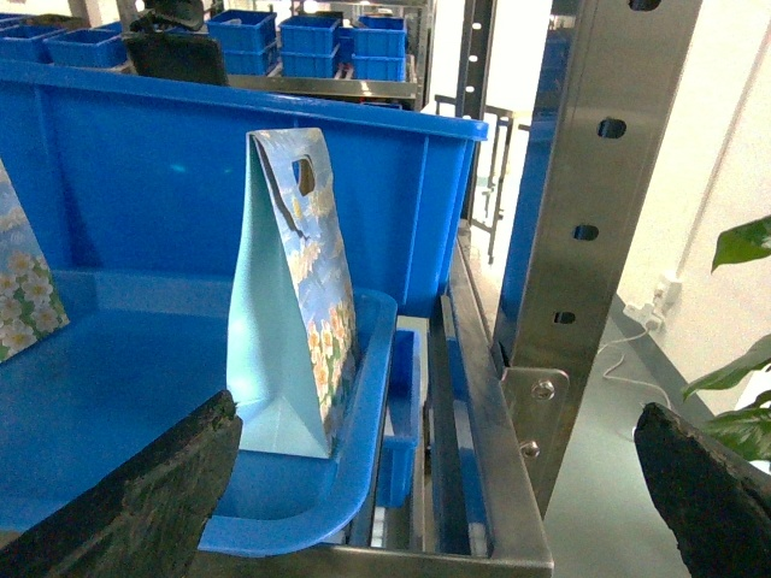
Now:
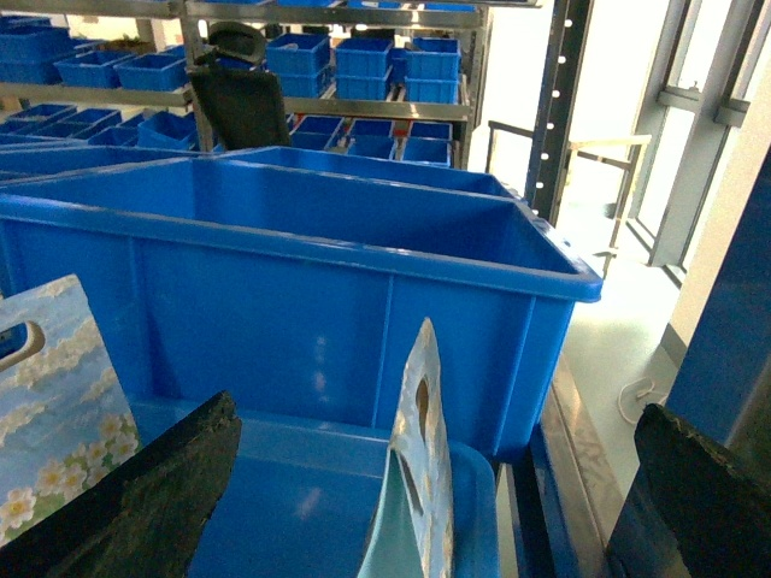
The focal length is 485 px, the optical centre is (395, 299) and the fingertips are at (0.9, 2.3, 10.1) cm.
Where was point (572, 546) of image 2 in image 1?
[461, 340]
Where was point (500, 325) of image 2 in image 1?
[401, 171]
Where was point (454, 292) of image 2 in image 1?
[358, 140]
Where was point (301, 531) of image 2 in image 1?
[217, 358]
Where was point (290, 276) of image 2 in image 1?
[204, 128]
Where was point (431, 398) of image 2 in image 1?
[319, 186]
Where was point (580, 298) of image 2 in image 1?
[468, 135]
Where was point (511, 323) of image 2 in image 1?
[410, 168]
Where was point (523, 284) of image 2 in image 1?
[415, 123]
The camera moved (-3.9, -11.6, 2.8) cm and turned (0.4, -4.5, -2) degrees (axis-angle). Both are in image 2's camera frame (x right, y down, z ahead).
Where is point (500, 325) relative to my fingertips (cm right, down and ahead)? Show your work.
In image 1: (401, 171)
Lens distortion: small
Corrected for the turn = (401, 171) rotated by (-0.4, 4.5, 2) degrees = (444, 175)
Parallax in y = 175 - 325 = -150 px
Pixels from centre = 175 - 299 = -124 px
Depth = (focal length × move down - pixels from centre × move ahead) / parallax = (485 × (-11.6) - (-124) × 2.8) / (-150) = (-5626 - (-347.2)) / (-150) = -5278.8 / (-150) = 35.2 cm
Right of the camera = (x - centre x) × depth / focal length = (500 - 395) × 35.2 / 485 = 7.6 cm
Down from the camera = (y - centre y) × depth / focal length = (325 - 299) × 35.2 / 485 = 1.9 cm
From the fingertips = (right, down, depth) - fingertips = (7.6, 1.9, 35.2) - (0.9, 2.3, 10.1) = (6.7, -0.4, 25.1) cm
Is that point where the fingertips would close? no
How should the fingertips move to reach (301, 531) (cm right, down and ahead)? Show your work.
In image 1: (217, 358)
Lens distortion: small
Corrected for the turn = (217, 358) rotated by (-0.4, 4.5, 2) degrees = (257, 354)
Parallax in y = 354 - 531 = -177 px
Pixels from centre = 354 - 299 = 55 px
Depth = (focal length × move down - pixels from centre × move ahead) / parallax = (485 × (-11.6) - 55 × 2.8) / (-177) = (-5626 - 154) / (-177) = -5780 / (-177) = 32.7 cm
Right of the camera ≈ -6.4 cm
Down from the camera ≈ 15.8 cm
From the fingertips = (right, down, depth) - fingertips = (-6.4, 15.8, 32.7) - (0.9, 2.3, 10.1) = (-7.3, 13.5, 22.6) cm
Is that point where the fingertips would close? no
